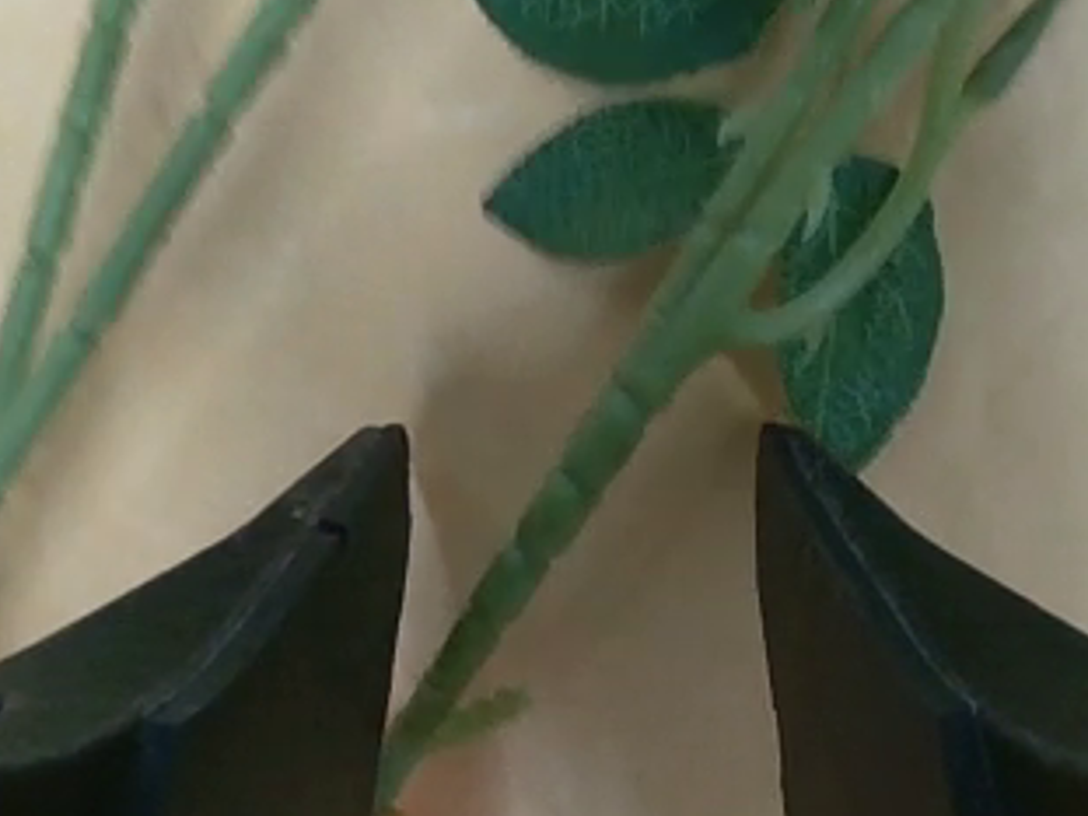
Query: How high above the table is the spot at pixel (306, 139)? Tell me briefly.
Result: It's 0.0 cm up.
